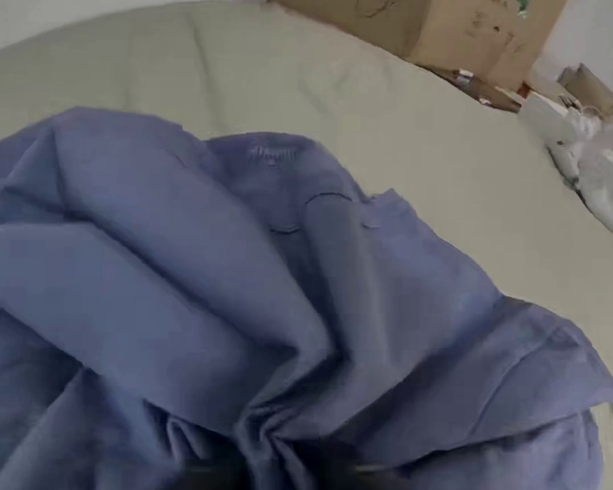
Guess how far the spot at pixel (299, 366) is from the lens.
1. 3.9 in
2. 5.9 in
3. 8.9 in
1
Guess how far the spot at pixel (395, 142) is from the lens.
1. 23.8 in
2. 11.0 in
2
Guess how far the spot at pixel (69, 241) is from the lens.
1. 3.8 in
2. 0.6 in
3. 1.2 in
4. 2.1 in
1
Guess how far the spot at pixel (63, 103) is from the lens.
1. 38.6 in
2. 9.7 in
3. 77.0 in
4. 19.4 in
2
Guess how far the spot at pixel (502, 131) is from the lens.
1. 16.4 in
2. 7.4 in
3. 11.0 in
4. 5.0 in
1
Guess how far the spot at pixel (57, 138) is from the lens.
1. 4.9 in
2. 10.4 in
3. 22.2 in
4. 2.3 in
1
